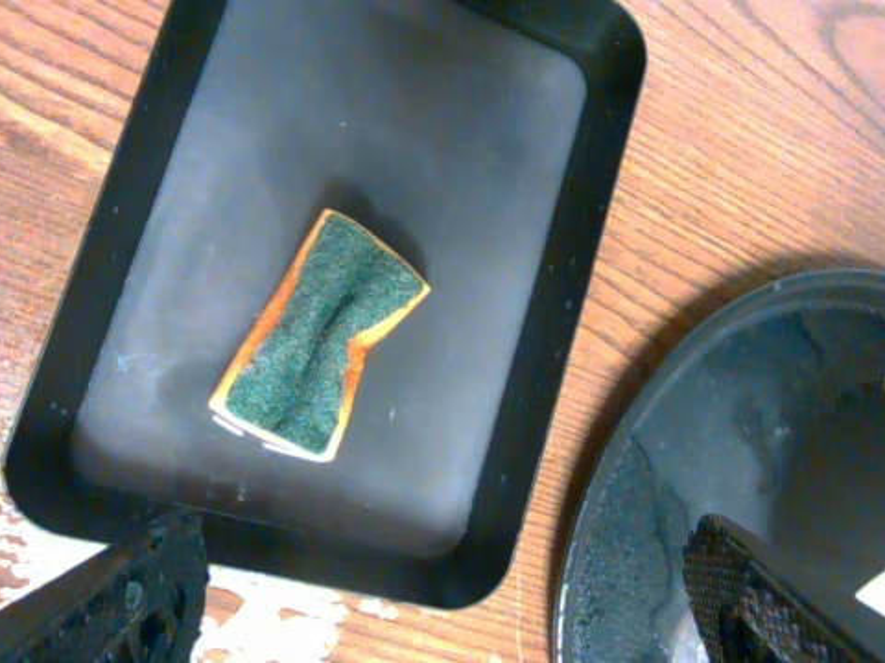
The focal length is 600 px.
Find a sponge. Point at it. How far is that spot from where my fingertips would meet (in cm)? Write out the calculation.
Where the fingertips would meet: pixel (443, 544), depth ≈ 9.5 cm
Sponge: pixel (354, 288), depth ≈ 23.8 cm
Ahead = object depth − fingertip depth = 23.8 − 9.5 = 14.3 cm
Right of the fingertips ≈ -3.6 cm
Down from the fingertips ≈ -5.1 cm
Distance = √(ahead² + right² + down²) = √(14.3² + (-3.6)² + (-5.1)²) = 15.6 cm
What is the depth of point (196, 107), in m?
0.249
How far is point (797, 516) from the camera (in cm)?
33.4
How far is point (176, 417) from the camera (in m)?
0.246
